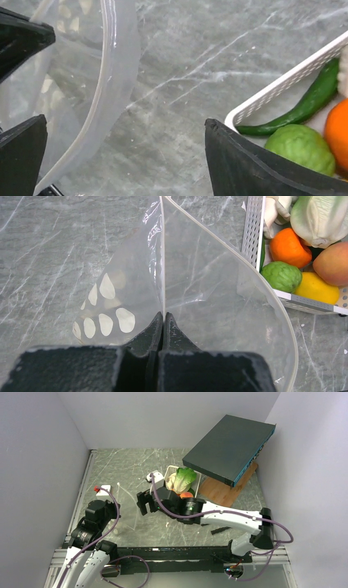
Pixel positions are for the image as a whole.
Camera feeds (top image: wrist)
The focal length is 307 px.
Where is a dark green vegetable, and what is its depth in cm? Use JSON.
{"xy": [304, 104], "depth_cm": 35.7}
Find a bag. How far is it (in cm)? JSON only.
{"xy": [110, 37], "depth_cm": 22.2}
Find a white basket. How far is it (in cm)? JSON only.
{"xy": [289, 79], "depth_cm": 32.9}
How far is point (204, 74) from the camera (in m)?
0.42
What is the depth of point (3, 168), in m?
0.10
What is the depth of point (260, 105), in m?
0.37
